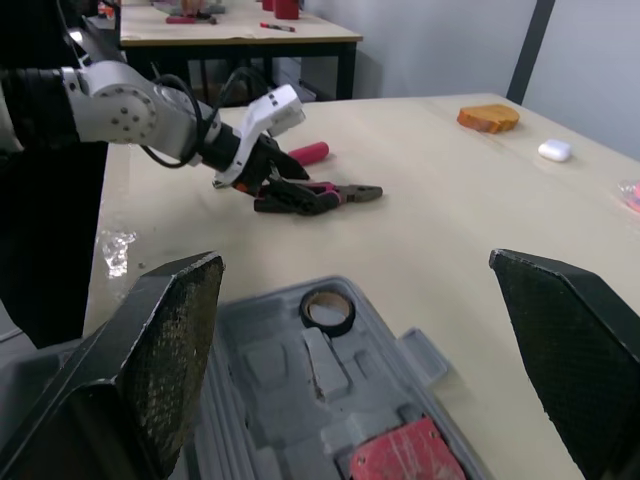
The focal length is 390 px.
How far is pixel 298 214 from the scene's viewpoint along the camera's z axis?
432 millimetres

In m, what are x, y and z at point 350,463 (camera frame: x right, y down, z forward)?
(0.016, 0.126, 0.220)

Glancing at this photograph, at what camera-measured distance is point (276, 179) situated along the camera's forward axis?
1.354 ft

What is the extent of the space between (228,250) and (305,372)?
15.8cm

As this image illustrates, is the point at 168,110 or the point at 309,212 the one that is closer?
the point at 168,110

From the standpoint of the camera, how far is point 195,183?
47.8 centimetres

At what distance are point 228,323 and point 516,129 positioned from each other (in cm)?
65.4

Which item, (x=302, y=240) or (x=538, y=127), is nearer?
(x=302, y=240)

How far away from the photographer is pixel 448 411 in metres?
0.254

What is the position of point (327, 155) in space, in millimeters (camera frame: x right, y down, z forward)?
(8, -119, 556)

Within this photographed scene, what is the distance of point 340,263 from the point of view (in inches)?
14.58

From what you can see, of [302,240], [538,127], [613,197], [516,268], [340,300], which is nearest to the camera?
[516,268]

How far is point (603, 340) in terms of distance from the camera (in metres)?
0.063

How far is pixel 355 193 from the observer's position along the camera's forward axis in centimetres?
44.2

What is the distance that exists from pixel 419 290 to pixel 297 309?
0.111 metres

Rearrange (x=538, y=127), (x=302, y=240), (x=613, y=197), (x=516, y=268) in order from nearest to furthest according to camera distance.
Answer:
(x=516, y=268)
(x=302, y=240)
(x=613, y=197)
(x=538, y=127)

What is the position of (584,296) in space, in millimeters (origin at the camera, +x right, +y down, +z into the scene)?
(46, 10, 69)

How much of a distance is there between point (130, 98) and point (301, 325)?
233mm

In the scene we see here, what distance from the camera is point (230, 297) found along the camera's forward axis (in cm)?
32.8

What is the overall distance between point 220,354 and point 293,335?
54mm

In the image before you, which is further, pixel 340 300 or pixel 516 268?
pixel 340 300

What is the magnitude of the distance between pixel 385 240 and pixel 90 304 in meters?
0.274

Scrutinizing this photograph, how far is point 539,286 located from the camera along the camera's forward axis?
0.264 feet
